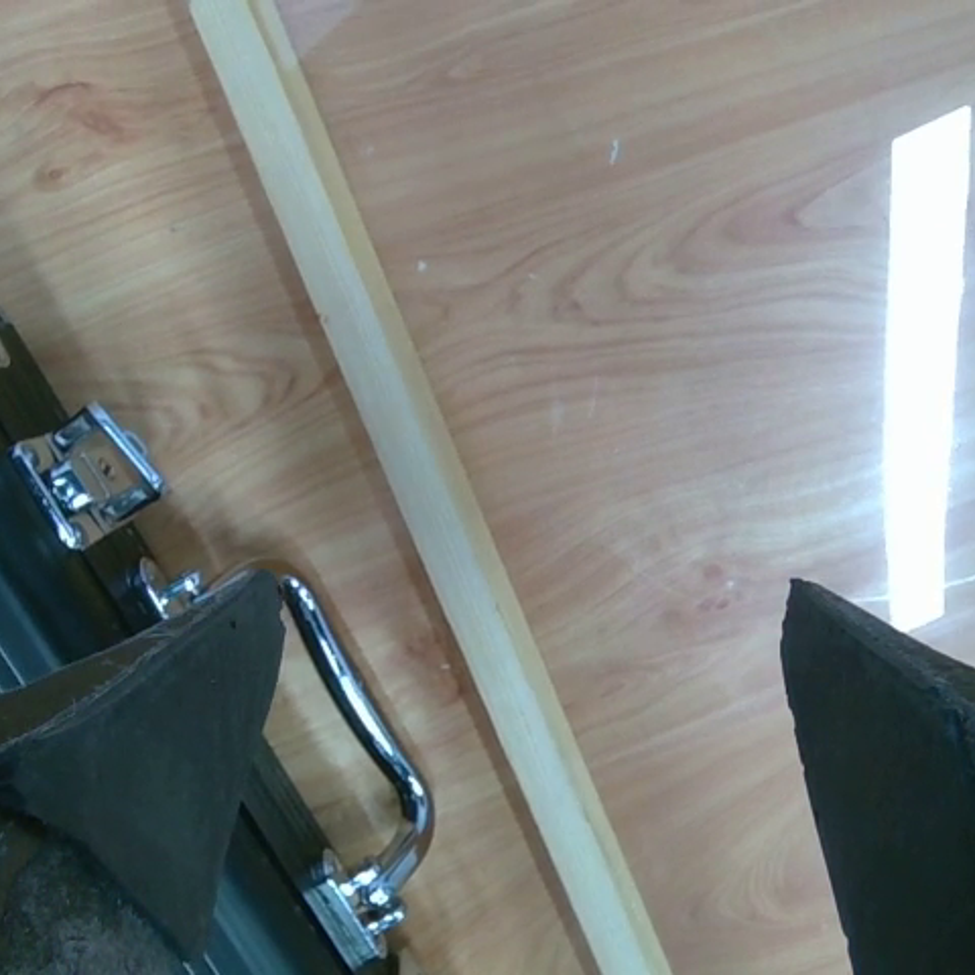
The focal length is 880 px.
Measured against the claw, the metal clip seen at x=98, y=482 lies left.
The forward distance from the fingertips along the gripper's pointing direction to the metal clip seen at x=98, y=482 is 2.1 in.
